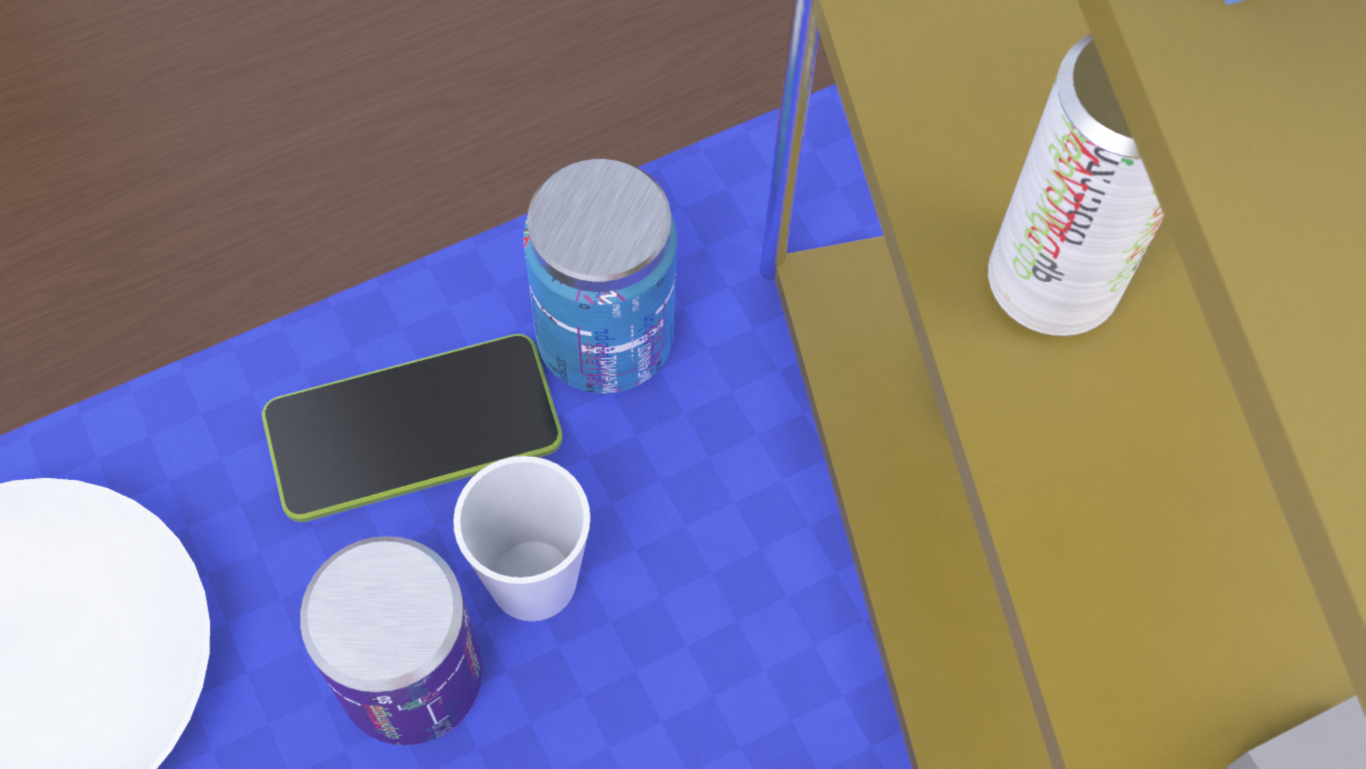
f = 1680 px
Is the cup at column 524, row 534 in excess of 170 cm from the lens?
No.
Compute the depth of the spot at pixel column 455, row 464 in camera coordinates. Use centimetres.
The distance between the camera and the spot at pixel column 455, row 464 comes out to 91 cm.
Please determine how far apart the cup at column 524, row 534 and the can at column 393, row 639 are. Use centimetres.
The 3D distance between the cup at column 524, row 534 and the can at column 393, row 639 comes to 14 cm.
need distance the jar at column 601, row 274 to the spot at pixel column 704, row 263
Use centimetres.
The segment joining the jar at column 601, row 274 and the spot at pixel column 704, row 263 has a length of 16 cm.
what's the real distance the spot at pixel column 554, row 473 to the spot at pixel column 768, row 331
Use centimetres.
The distance separating the spot at pixel column 554, row 473 and the spot at pixel column 768, row 331 is roughly 19 cm.
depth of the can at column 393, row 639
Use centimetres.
The depth of the can at column 393, row 639 is 76 cm.
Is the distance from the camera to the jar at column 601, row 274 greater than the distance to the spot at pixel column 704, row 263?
No.
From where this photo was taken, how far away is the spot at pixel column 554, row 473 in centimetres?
The spot at pixel column 554, row 473 sits 82 cm from the camera.
